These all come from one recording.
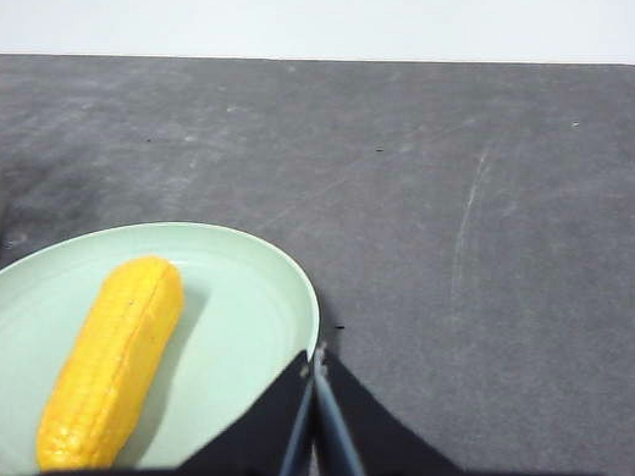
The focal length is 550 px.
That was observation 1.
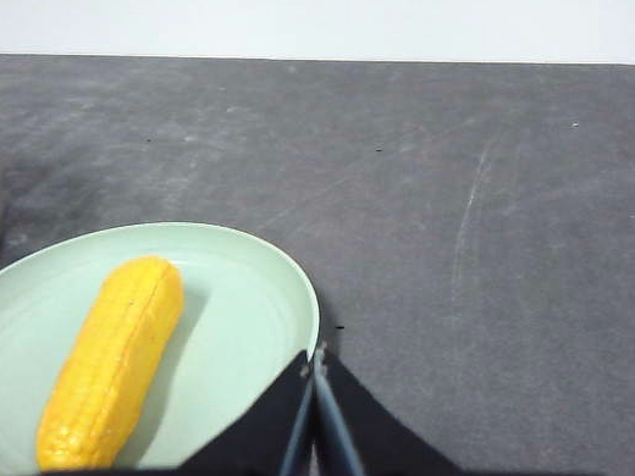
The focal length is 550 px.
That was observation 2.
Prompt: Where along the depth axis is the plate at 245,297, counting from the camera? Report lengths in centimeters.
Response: ~33.0 centimetres

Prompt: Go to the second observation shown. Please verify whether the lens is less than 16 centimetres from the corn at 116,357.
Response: No

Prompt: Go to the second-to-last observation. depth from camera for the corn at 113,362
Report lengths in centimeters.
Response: ~24.4 centimetres

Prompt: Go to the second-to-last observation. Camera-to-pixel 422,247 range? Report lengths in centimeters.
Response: ~38.1 centimetres

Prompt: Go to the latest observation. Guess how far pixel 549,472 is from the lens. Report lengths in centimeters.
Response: ~23.6 centimetres

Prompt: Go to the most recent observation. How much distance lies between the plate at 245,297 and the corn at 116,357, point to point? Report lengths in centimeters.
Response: ~9.7 centimetres

